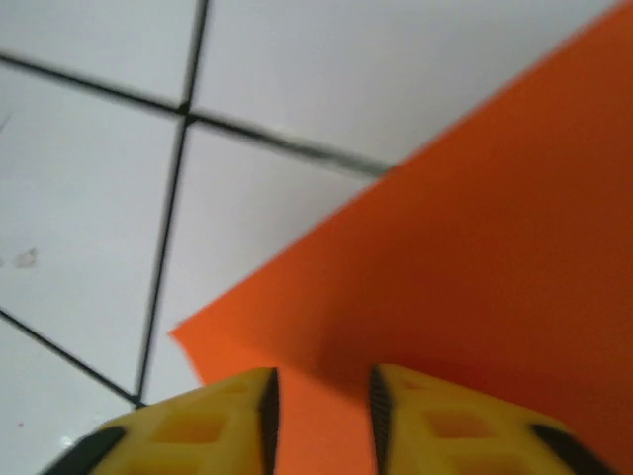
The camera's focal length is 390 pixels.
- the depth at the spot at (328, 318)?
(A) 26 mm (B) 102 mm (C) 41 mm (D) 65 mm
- B
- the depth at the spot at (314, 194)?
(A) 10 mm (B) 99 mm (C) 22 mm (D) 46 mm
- B
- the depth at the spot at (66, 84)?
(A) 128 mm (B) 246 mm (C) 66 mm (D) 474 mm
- A
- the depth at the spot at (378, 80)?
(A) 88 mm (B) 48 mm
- A
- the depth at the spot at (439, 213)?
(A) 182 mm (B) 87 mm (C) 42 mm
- B
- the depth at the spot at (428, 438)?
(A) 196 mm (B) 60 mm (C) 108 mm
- B
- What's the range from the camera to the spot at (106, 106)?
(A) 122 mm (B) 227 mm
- A
